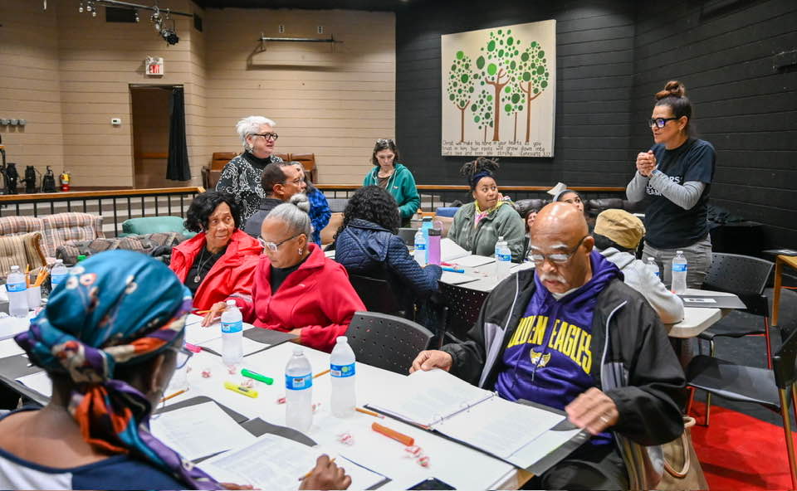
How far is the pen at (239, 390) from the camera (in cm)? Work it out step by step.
Opposite edges: (224, 384), (258, 395)
Actual span parallel to the image plane ≈ 11.7 cm
Apparent span = sqrt((258 - 224)^2 + (395 - 384)^2) = 36 px
Focal length ≈ 620 px
Depth = focal length * actual span / apparent span = 620 * 11.7 / 36 = 201.5 cm
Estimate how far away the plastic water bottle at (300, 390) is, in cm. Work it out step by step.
Opposite edges: (298, 348), (298, 431)
Actual span parallel to the image plane ≈ 23.3 cm
Apparent span = 431 - 348 = 83 px
Depth = focal length * actual span / apparent span = 620 * 23.3 / 83 = 174.0 cm
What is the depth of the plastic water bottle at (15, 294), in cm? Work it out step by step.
Opposite edges: (13, 265), (20, 317)
Actual span parallel to the image plane ≈ 24.6 cm
Apparent span = sqrt((20 - 13)^2 + (317 - 265)^2) = 52 px
Depth = focal length * actual span / apparent span = 620 * 24.6 / 52 = 293.3 cm
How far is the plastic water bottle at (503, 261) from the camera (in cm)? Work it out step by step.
Opposite edges: (500, 236), (502, 279)
Actual span parallel to the image plane ≈ 27.6 cm
Apparent span = sqrt((502 - 500)^2 + (279 - 236)^2) = 43 px
Depth = focal length * actual span / apparent span = 620 * 27.6 / 43 = 398.0 cm
